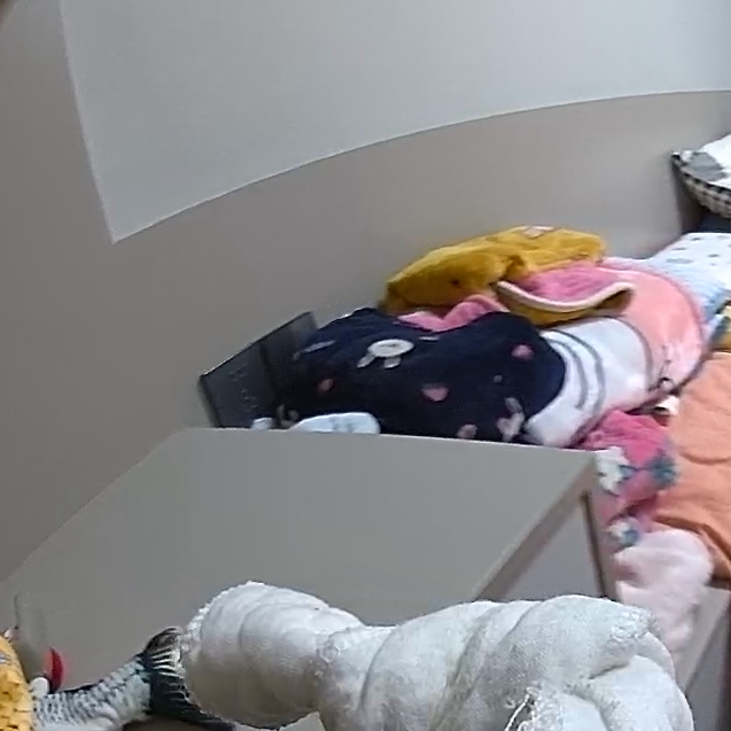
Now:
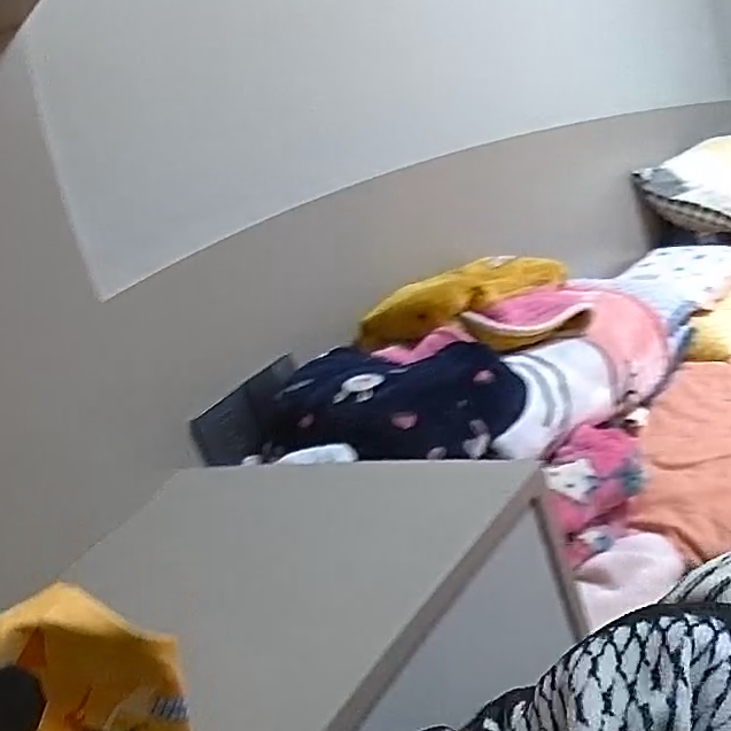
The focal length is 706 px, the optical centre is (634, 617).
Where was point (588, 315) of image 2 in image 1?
[626, 295]
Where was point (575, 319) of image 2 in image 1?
[614, 299]
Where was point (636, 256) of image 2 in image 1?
[669, 239]
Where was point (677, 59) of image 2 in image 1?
[721, 44]
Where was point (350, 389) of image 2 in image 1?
[376, 354]
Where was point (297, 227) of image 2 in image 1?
[328, 179]
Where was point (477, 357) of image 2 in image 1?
[515, 330]
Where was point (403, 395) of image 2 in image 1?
[434, 365]
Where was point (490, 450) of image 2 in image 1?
[523, 431]
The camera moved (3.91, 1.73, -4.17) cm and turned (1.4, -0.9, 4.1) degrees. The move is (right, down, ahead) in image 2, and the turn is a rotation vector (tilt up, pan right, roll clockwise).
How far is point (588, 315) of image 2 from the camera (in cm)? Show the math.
Same point in image 1: (626, 295)
Lens distortion: too large to triangulate
Depth by eye ≈ 91.8 cm
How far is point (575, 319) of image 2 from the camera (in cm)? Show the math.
Same point in image 1: (614, 299)
Lens distortion: too large to triangulate
Depth by eye ≈ 90.3 cm
